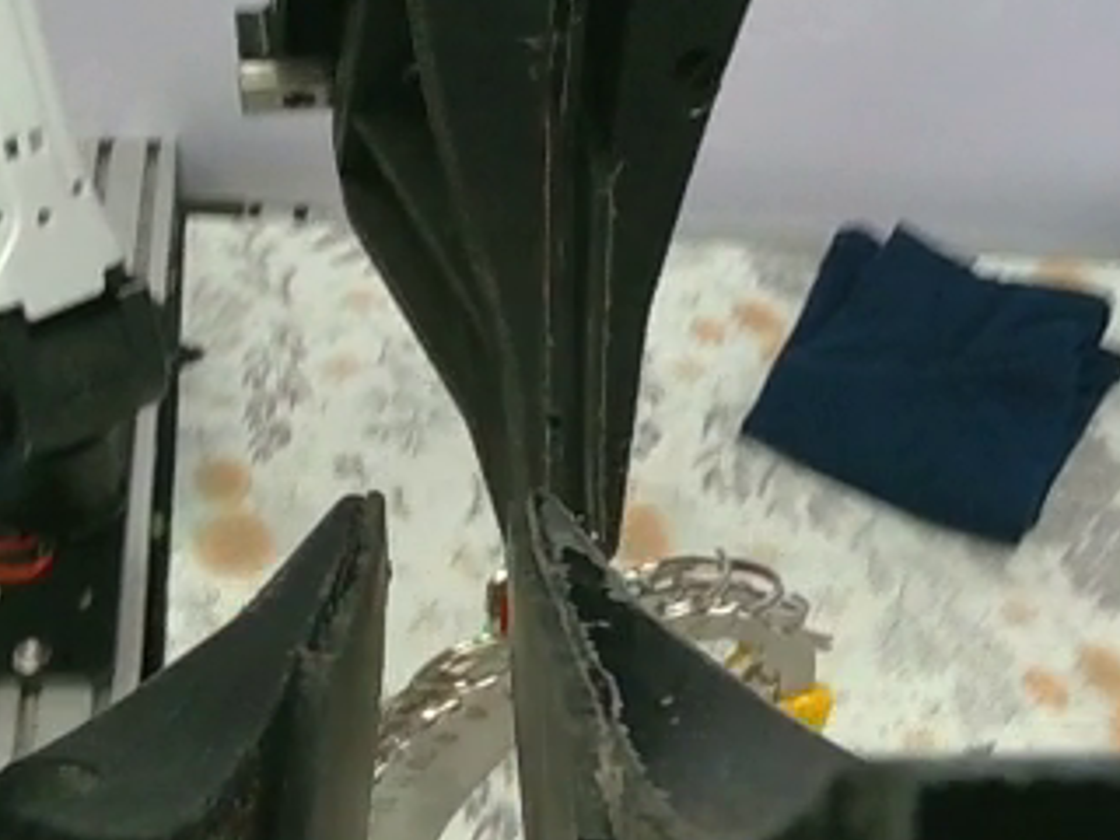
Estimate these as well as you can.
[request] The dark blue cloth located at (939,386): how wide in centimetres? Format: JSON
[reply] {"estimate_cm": 17.1}
